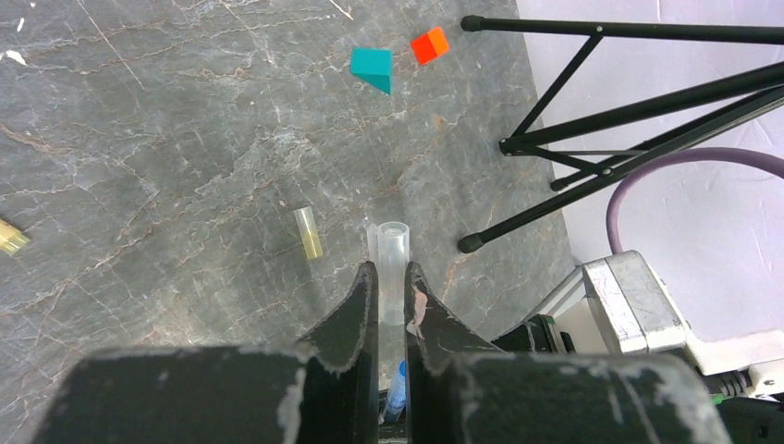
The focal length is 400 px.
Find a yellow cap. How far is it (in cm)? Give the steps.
Location: (309, 232)
Opposite edges: (302, 208), (316, 258)
Span in pixels = √((316 − 302)² + (258 − 208)²) = 52 px
Actual span ≈ 3.8 cm
Depth = focal length × actual span / span in pixels = 400 × 3.8 / 52 = 29.2 cm
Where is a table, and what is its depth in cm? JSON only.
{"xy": [167, 157], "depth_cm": 24.2}
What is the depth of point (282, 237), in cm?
29.1
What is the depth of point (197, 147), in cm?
25.5
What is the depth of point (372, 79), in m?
0.360
